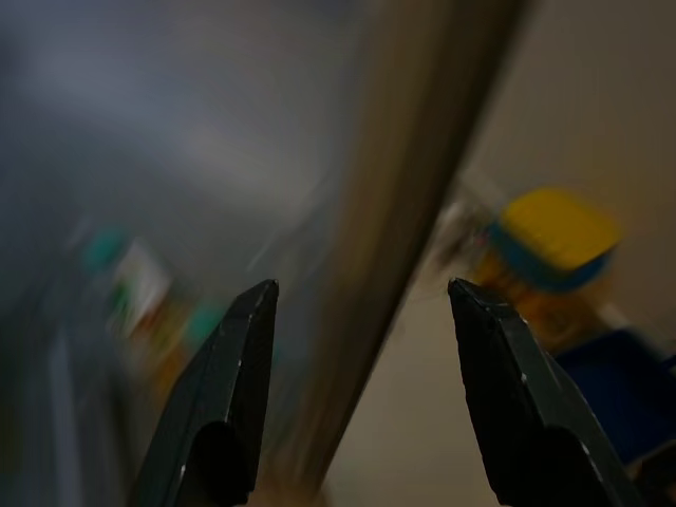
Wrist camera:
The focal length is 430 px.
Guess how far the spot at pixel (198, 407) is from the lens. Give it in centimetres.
7 cm

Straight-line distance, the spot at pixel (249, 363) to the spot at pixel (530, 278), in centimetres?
96 cm

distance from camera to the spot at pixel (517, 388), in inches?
3 in

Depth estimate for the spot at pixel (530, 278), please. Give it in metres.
0.94 m

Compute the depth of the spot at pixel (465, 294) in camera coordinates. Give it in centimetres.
10 cm

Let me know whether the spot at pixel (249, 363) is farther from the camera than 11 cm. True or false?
false

